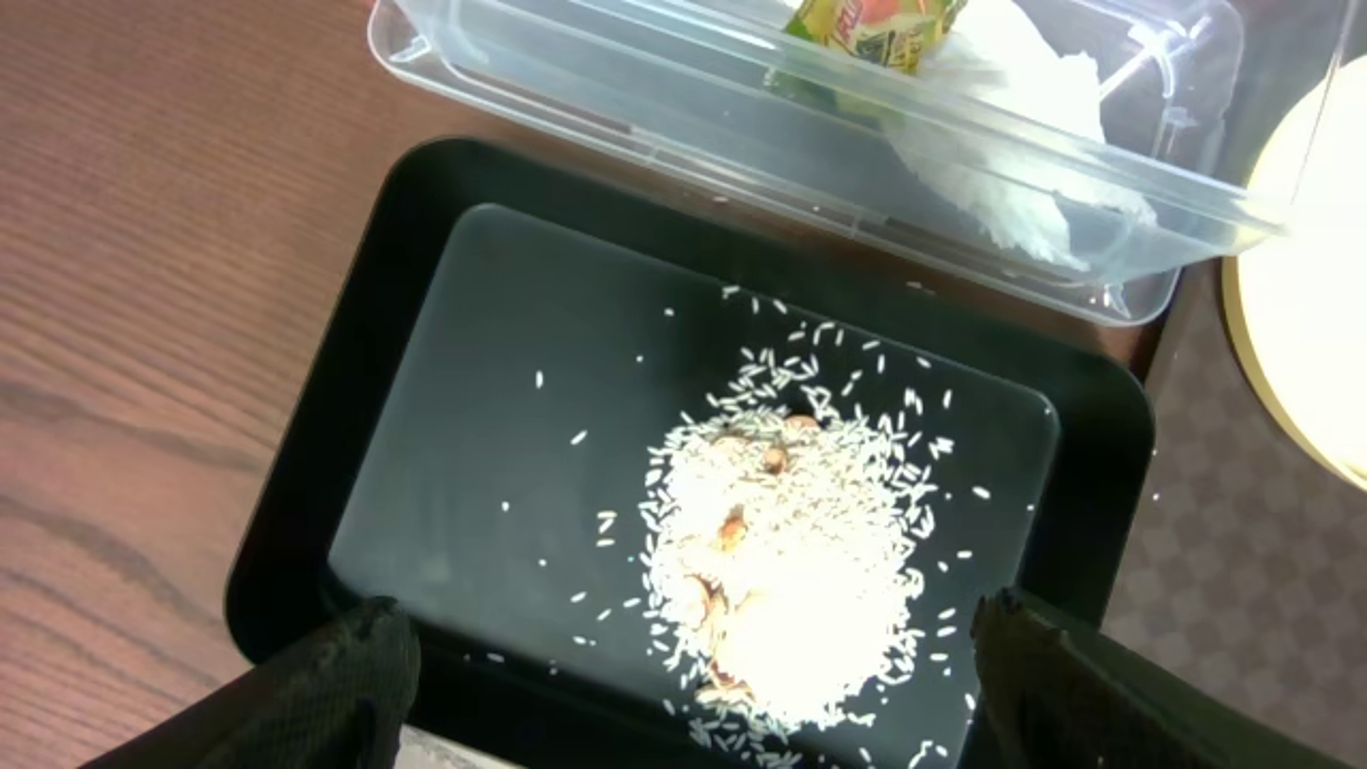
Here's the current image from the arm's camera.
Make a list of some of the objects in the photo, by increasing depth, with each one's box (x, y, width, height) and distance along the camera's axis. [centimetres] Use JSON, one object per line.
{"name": "clear plastic container", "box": [372, 0, 984, 325], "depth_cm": 21.6}
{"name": "white tissue", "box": [882, 0, 274, 271], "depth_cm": 24.9}
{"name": "white rice pile", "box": [641, 350, 295, 417], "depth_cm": 25.7}
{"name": "brown checkered placemat", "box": [1104, 269, 263, 498], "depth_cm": 26.0}
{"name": "cream round plate", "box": [1224, 60, 143, 429], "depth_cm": 26.2}
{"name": "black tray", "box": [226, 141, 927, 626], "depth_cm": 26.6}

